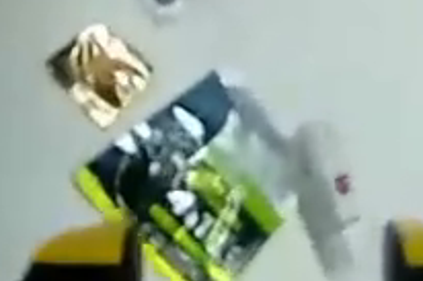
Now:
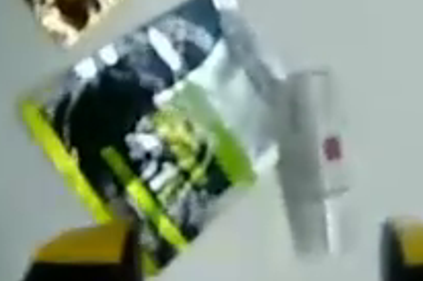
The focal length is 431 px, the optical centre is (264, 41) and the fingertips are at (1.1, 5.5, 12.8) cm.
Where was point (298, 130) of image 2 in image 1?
[311, 175]
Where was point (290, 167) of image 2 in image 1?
[309, 208]
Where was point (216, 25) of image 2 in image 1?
[227, 99]
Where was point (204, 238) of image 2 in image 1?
[246, 276]
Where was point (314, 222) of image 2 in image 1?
[336, 252]
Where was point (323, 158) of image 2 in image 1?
[336, 195]
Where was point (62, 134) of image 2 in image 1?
[116, 199]
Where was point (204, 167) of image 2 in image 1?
[235, 213]
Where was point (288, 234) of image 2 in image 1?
[317, 268]
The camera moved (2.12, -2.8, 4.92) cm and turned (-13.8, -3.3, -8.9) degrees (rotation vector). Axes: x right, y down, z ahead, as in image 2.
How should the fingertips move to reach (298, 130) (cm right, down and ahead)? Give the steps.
Same point in image 1: (311, 175)
Lens distortion: too large to triangulate
Estimated depth ≈ 26.9 cm
Right of the camera ≈ 2.2 cm
Down from the camera ≈ 5.7 cm
Offset = (right, down, depth) - fingertips = (2.2, 5.7, 26.9) - (1.1, 5.5, 12.8) = (1.1, 0.2, 14.1) cm
Would the fingertips close on that exact spot? no
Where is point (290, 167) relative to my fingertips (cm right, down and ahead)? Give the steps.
Same point in image 1: (309, 208)
Lens distortion: too large to triangulate
Estimated depth ≈ 26.9 cm
Right of the camera ≈ 1.7 cm
Down from the camera ≈ 8.1 cm
Offset = (right, down, depth) - fingertips = (1.7, 8.1, 26.9) - (1.1, 5.5, 12.8) = (0.6, 2.6, 14.1) cm
Would the fingertips close on that exact spot? no
